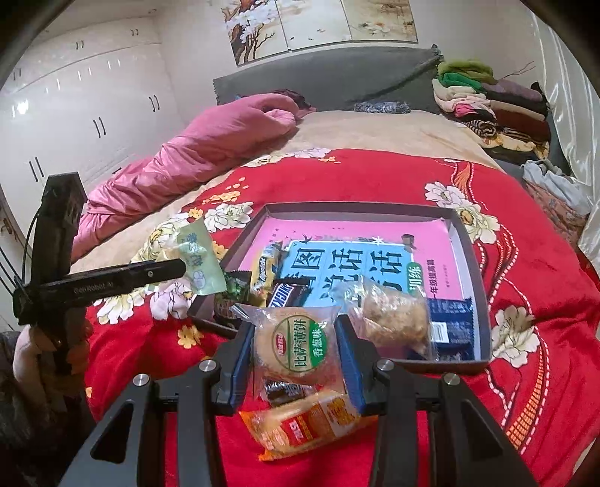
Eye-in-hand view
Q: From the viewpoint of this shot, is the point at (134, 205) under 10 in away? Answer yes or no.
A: no
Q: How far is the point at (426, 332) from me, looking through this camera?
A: Somewhere near 15.2 cm.
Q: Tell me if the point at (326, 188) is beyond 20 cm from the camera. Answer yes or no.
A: yes
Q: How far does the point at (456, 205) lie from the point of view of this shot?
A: Estimated at 32.8 cm.
